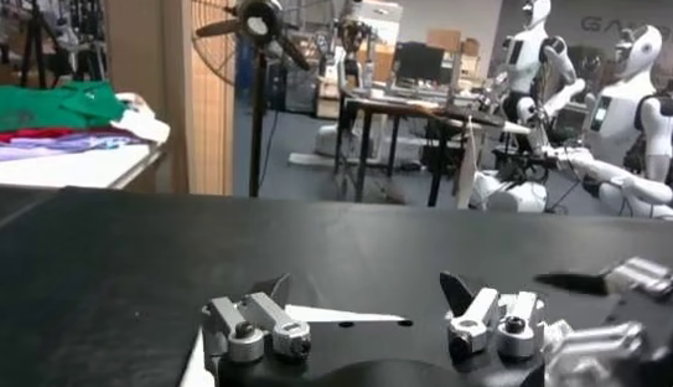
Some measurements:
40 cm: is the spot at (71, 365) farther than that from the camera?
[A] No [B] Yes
A
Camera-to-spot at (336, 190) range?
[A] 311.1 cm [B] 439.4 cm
A
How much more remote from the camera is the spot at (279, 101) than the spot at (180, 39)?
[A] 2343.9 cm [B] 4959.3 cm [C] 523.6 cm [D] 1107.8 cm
C
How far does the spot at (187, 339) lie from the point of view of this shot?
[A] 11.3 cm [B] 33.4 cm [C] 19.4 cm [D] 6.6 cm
B
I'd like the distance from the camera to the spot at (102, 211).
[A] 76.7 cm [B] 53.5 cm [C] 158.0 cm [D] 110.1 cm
B
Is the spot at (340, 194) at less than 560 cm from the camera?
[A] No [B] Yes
B
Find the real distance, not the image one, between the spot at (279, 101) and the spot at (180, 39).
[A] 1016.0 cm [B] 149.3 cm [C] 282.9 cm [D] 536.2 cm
D
